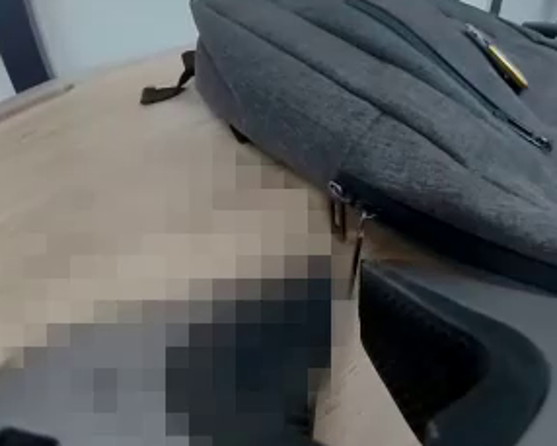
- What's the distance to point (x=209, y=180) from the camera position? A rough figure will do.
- 20 cm
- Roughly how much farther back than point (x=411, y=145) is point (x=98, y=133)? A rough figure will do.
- 13 cm
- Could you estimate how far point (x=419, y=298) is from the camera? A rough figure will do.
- 8 cm
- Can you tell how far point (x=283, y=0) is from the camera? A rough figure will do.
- 16 cm
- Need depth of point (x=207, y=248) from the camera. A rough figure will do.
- 16 cm
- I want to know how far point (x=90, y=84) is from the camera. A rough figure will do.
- 31 cm
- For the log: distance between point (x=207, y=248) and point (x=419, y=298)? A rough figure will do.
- 12 cm
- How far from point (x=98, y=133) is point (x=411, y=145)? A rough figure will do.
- 26 cm
